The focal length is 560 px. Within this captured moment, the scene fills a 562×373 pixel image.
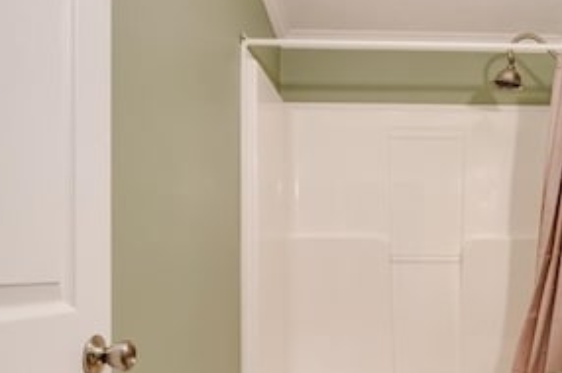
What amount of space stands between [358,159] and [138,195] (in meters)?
1.94

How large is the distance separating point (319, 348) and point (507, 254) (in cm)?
119

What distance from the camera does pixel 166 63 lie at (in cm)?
163

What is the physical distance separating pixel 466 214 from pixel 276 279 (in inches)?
44.9

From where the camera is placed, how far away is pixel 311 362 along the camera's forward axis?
9.96ft

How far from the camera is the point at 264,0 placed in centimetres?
281

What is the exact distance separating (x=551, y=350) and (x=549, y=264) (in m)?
0.37

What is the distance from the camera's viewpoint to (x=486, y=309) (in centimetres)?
292

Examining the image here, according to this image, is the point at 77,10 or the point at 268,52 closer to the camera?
the point at 77,10

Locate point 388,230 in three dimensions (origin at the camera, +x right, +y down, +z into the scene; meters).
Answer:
(0.61, 0.25, 3.10)

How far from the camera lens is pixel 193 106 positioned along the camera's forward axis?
6.04 feet

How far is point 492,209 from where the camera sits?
3014 millimetres

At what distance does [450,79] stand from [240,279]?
5.62 ft

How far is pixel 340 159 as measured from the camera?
320 cm

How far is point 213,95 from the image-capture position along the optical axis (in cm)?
206

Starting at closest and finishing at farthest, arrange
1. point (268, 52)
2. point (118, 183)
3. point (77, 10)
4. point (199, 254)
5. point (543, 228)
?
point (77, 10)
point (118, 183)
point (199, 254)
point (543, 228)
point (268, 52)

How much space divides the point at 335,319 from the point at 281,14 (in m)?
1.62

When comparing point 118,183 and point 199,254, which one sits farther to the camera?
point 199,254

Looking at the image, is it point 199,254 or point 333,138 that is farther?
point 333,138

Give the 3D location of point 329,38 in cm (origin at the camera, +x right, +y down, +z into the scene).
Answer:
(30, -79, 322)

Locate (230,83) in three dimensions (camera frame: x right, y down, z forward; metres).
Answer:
(-0.16, -0.38, 2.30)

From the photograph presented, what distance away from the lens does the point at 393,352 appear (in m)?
2.98

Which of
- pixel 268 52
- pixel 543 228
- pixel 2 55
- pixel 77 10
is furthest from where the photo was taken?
pixel 268 52
